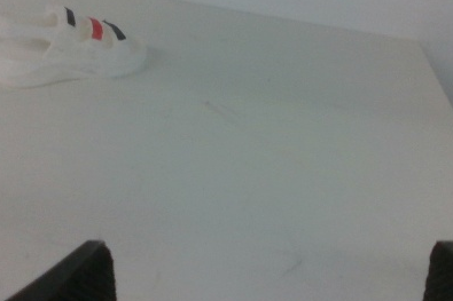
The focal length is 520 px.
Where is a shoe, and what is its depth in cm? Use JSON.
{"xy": [62, 46], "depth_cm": 40.9}
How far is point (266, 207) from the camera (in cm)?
33.3
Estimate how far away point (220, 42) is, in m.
0.540
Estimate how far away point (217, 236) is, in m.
0.305
